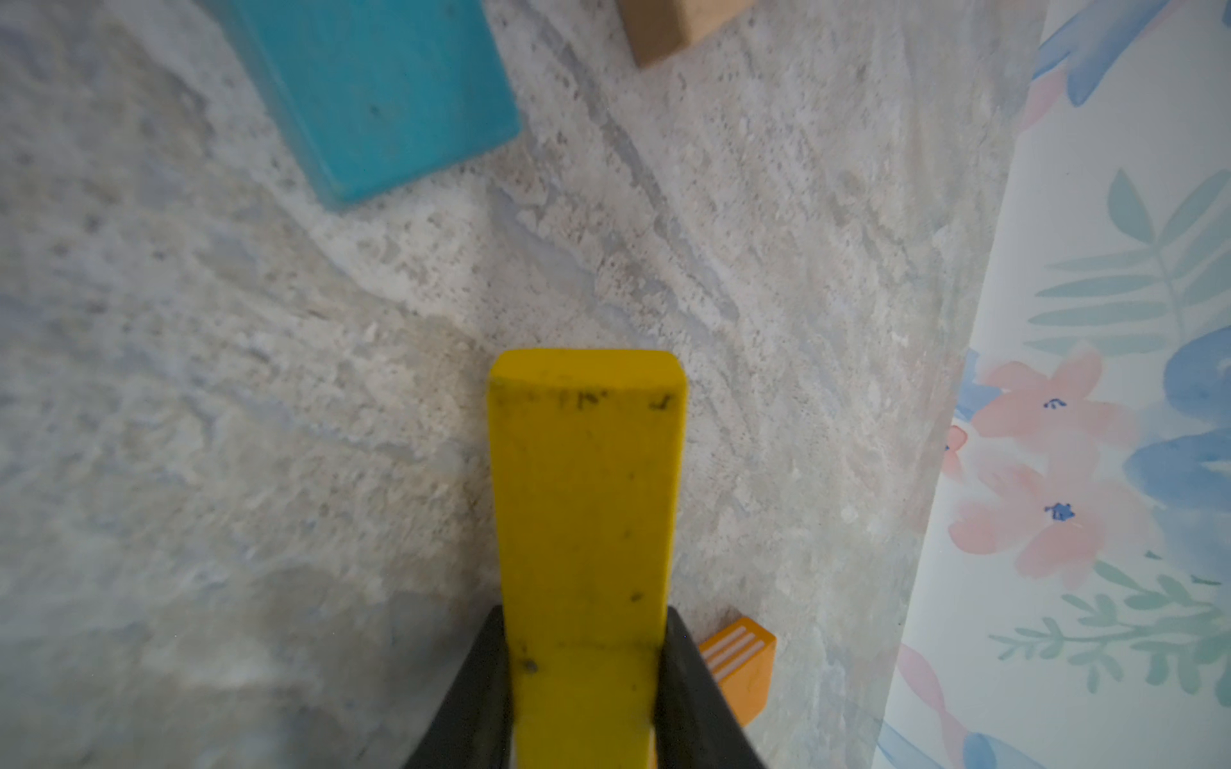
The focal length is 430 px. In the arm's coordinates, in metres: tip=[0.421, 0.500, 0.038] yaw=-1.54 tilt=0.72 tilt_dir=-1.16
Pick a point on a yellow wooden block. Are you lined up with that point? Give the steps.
Yellow wooden block: pixel (583, 409)
Where the gripper would land if lowered vertically: (591, 630)
Offset right in the image ≈ -0.014 m
Offset up in the image ≈ 0.052 m
Image right, in the arm's axes = (cos(yaw), sin(yaw)) = (cos(-1.54), sin(-1.54)) = (0.031, -1.000)
Image up, in the arm's axes = (-sin(yaw), cos(yaw)) = (1.000, 0.031)
Move = offset right * image right + offset up * image up = -0.014 * (0.031, -1.000) + 0.052 * (1.000, 0.031) = (0.052, 0.016) m
Goal = tip + move = (0.421, 0.500) + (0.052, 0.016) = (0.473, 0.516) m
Length of the move = sqrt(0.052^2 + 0.016^2) = 0.054 m
Lined up (within 0.02 m)? 0.054 >= 0.02, so no
